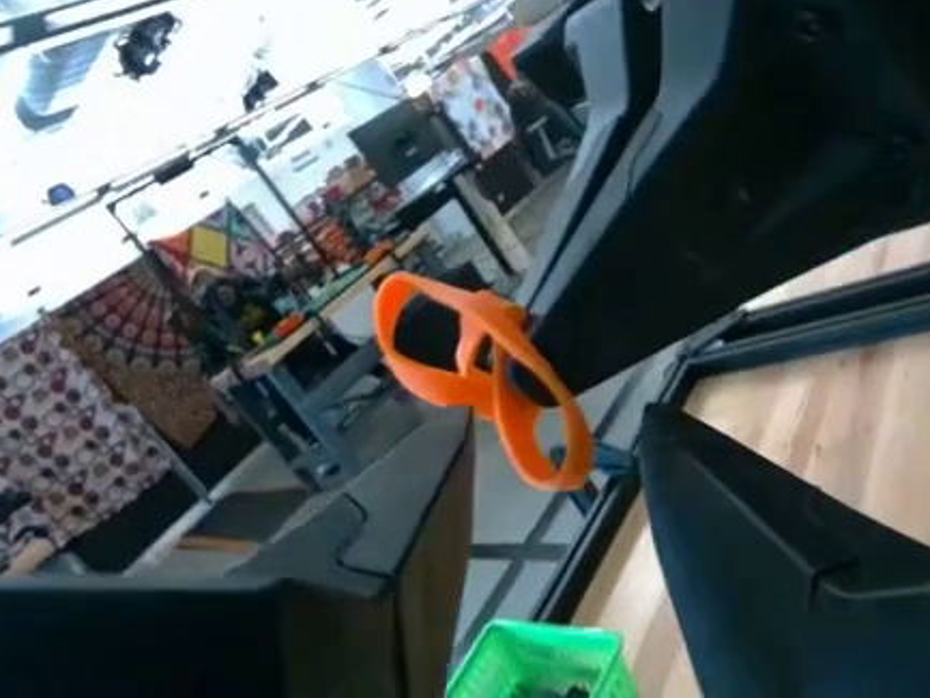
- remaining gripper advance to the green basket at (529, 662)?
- 0.237 meters
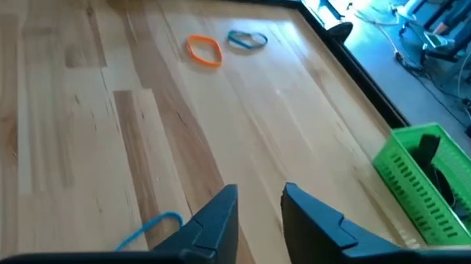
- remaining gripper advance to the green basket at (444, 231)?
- 0.154 meters
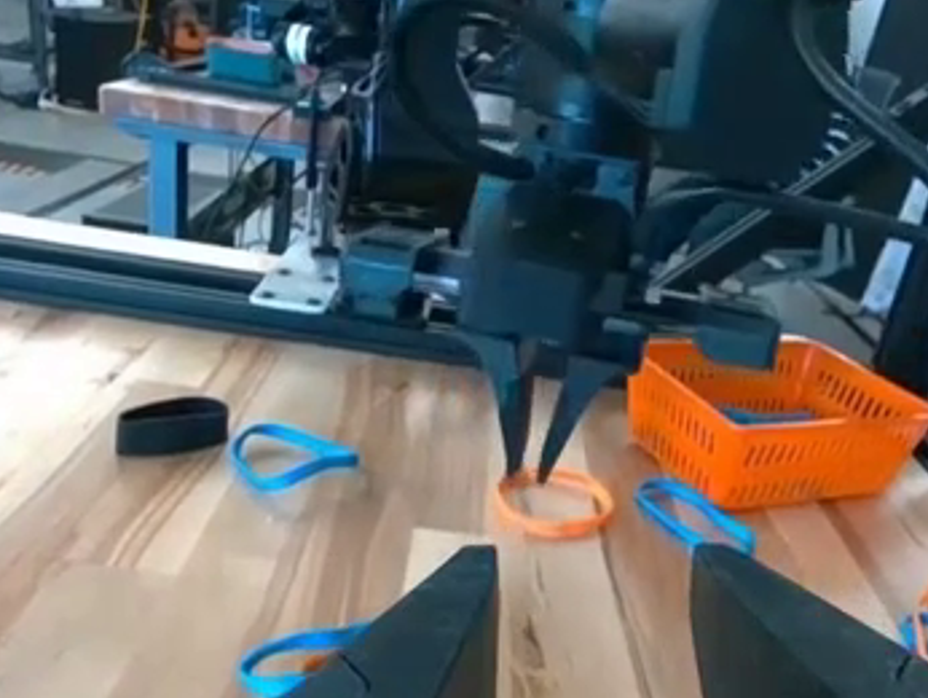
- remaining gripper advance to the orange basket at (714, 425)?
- 0.314 meters
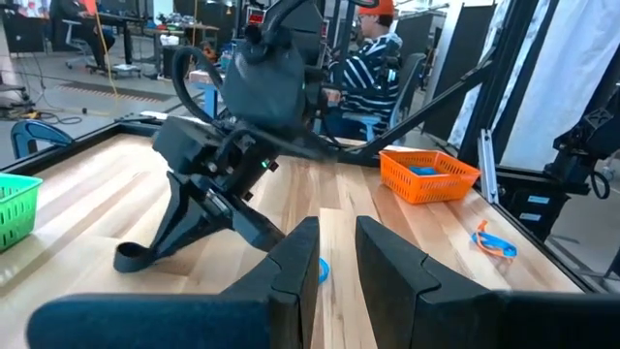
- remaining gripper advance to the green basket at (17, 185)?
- 0.197 meters
